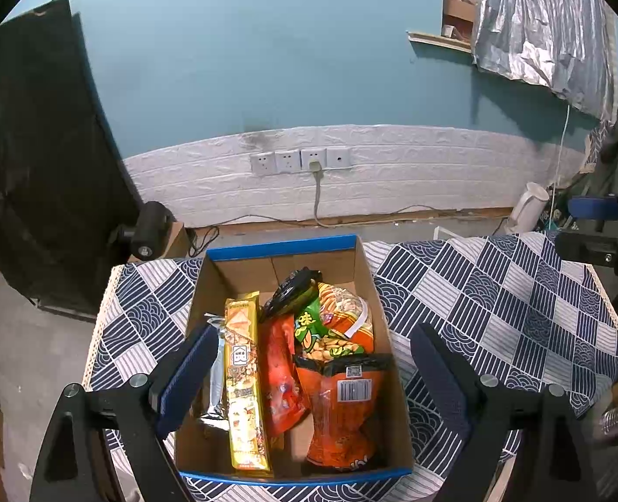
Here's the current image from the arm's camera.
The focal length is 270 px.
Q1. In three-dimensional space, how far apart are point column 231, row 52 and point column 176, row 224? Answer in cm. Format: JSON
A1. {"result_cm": 69.2}

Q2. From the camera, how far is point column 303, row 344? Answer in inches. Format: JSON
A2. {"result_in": 12.1}

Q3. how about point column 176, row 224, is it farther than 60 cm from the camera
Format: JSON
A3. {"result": true}

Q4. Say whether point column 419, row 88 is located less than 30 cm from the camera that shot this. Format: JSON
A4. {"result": false}

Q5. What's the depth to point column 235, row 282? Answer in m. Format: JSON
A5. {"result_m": 0.428}

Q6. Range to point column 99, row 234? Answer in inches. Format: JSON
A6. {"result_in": 27.4}

